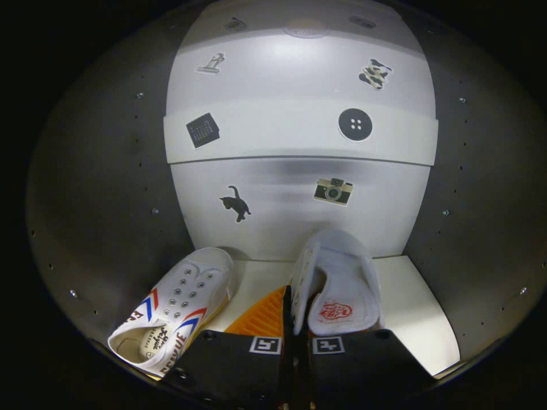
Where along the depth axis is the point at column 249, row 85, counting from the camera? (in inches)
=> 6.4 in
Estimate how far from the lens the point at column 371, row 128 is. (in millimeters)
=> 168 mm
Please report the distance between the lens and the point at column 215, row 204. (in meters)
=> 0.232 m
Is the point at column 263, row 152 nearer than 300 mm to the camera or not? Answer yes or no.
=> Yes
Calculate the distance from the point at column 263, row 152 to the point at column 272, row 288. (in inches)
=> 7.0 in
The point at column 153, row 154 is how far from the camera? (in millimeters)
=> 180 mm
